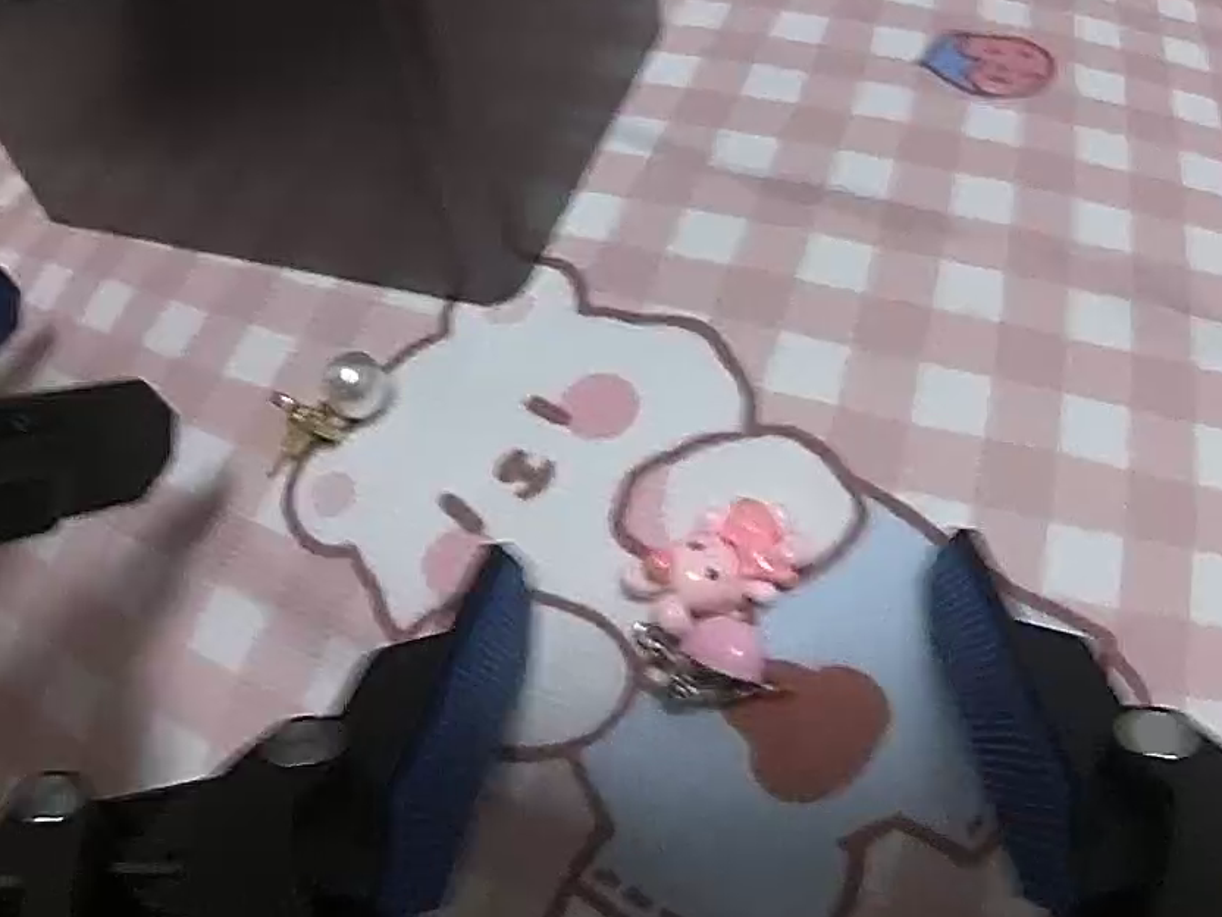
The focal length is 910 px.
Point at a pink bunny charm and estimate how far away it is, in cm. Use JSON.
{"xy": [701, 587], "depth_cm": 12.7}
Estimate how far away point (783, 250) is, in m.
0.17
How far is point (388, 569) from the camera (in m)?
0.13
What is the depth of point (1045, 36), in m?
0.21
